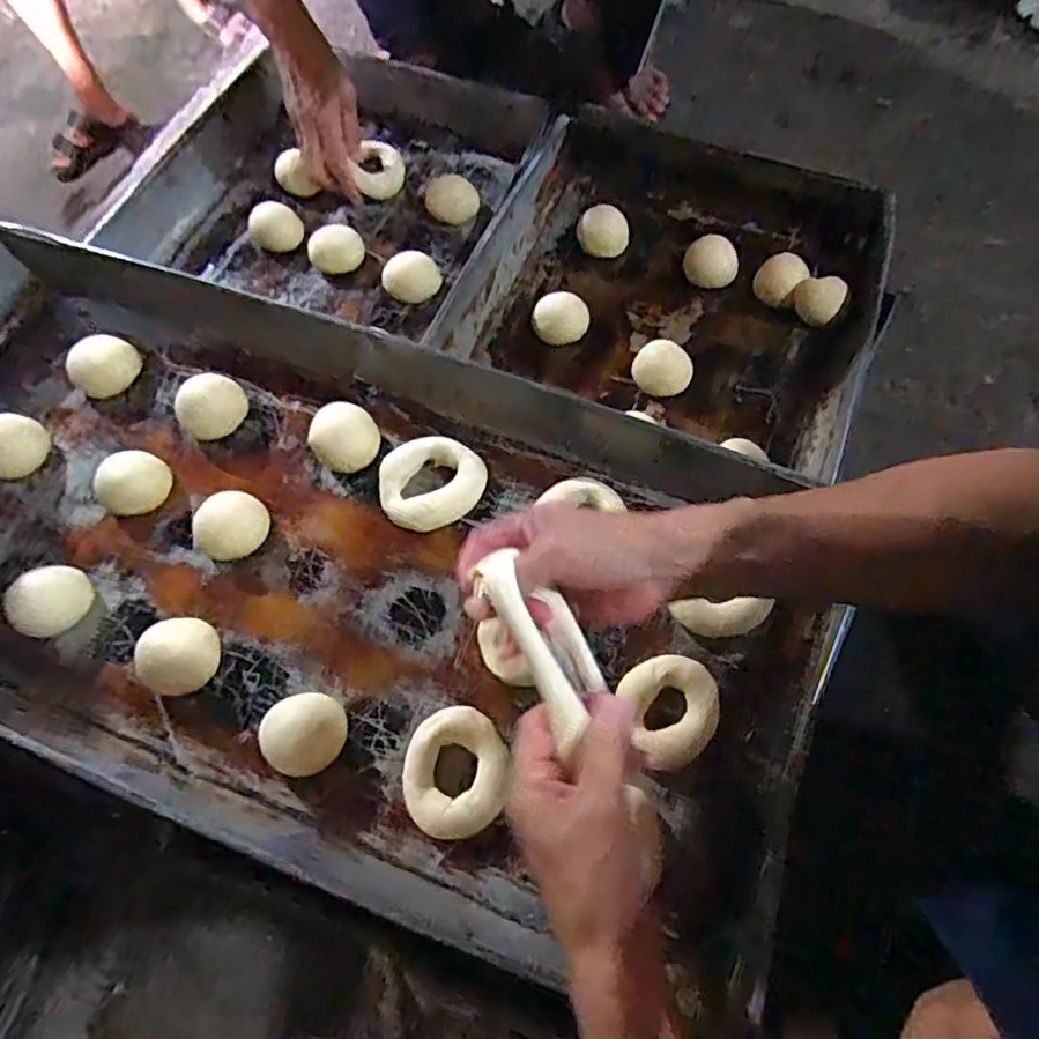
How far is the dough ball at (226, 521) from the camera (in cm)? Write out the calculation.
Edge pixels: (191, 526), (271, 526)
Actual size ~ 6.5 cm
Size in pixels = 271 - 191 = 80 px
Focal length ~ 680 px
Depth = focal length * actual size / size in pixels = 680 * 6.5 / 80 = 55.2 cm
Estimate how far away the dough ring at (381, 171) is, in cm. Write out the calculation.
Edge pixels: (378, 140), (378, 201)
Actual size ~ 7.2 cm
Size in pixels = 201 - 140 = 61 px
Depth = focal length * actual size / size in pixels = 680 * 7.2 / 61 = 80.3 cm
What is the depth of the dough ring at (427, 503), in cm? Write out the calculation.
Edge pixels: (378, 484), (487, 484)
Actual size ~ 8.9 cm
Size in pixels = 487 - 378 = 109 px
Depth = focal length * actual size / size in pixels = 680 * 8.9 / 109 = 55.5 cm
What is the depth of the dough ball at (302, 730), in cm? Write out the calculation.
Edge pixels: (257, 735), (347, 735)
Actual size ~ 6.5 cm
Size in pixels = 347 - 257 = 90 px
Depth = focal length * actual size / size in pixels = 680 * 6.5 / 90 = 49.1 cm
